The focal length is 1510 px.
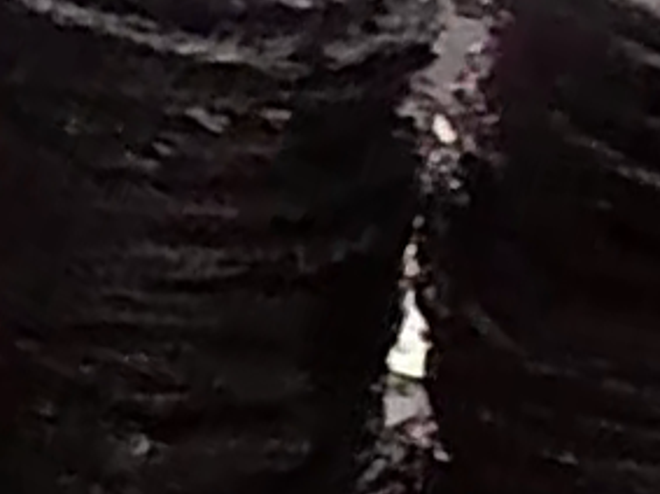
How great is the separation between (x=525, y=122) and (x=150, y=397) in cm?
20.2

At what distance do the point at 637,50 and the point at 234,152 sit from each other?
158 millimetres

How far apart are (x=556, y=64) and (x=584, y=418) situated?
0.505 feet

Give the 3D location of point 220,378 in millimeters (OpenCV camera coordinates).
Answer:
(-47, 57, 657)

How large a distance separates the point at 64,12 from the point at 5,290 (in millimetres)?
187

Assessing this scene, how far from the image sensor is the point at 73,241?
0.611 m

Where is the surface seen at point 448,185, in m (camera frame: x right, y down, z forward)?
(0.053, -0.028, 0.675)

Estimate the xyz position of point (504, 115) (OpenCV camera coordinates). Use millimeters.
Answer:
(72, -54, 619)

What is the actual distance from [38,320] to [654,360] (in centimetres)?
26.1

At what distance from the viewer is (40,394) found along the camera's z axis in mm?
675

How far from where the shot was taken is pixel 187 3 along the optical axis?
1.750 ft

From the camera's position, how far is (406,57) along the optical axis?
22.94 inches

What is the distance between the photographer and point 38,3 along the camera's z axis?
53.1 centimetres

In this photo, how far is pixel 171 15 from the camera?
1.748ft

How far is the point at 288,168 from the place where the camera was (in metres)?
0.600

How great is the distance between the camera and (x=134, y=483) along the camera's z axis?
68.0 cm

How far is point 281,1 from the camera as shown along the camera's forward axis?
539 mm

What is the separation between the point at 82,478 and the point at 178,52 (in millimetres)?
234
